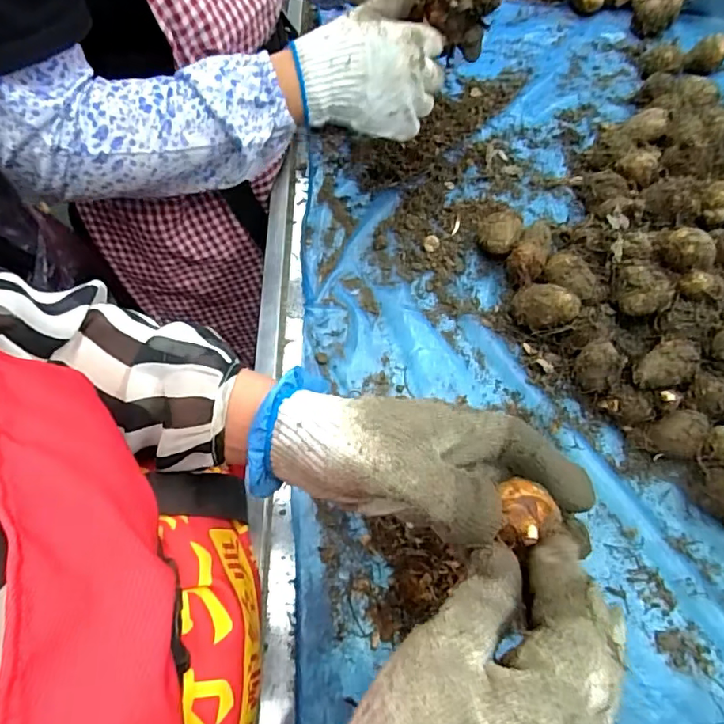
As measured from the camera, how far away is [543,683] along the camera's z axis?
0.670 ft

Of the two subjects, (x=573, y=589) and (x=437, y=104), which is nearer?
(x=573, y=589)

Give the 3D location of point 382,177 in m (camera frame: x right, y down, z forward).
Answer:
(0.024, -0.213, 0.615)

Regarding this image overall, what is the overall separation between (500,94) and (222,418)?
0.59 meters

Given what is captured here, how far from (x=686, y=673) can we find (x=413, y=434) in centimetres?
31.3

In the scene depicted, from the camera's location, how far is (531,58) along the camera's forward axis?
730 millimetres

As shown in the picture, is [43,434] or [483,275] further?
[483,275]

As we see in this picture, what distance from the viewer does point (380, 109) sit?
17.79 inches

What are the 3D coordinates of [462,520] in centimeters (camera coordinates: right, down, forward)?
(4.8, 7.5, 25.2)

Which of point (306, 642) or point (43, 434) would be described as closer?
point (43, 434)

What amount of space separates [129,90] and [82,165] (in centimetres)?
6.8

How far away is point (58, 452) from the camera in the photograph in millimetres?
207

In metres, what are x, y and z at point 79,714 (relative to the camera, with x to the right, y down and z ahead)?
(-0.087, 0.109, 0.165)

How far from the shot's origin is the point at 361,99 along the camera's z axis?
447mm

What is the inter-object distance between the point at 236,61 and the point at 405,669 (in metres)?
0.43

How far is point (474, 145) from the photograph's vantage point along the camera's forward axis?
639mm

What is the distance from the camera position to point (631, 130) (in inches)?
24.34

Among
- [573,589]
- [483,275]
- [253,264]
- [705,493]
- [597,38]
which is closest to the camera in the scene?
[573,589]

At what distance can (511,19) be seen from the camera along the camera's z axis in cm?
77.1

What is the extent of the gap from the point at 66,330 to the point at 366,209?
38.9 centimetres

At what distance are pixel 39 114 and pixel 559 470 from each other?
0.41 metres

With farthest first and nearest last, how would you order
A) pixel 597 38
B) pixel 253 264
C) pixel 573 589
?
pixel 597 38 → pixel 253 264 → pixel 573 589

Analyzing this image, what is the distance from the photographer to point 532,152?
0.65 m
